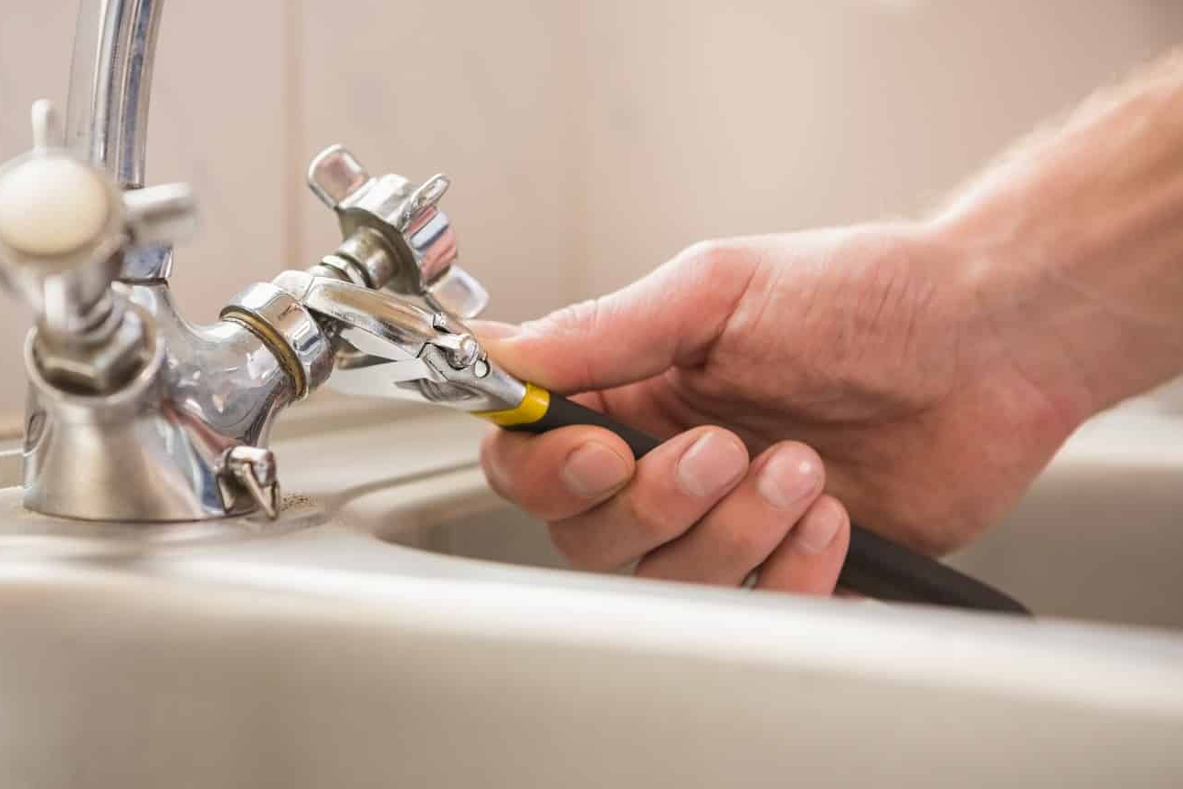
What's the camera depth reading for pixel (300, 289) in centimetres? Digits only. 44.1
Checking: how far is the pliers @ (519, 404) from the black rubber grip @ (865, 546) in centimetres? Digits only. 11.7
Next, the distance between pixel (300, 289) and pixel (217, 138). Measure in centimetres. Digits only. 17.0
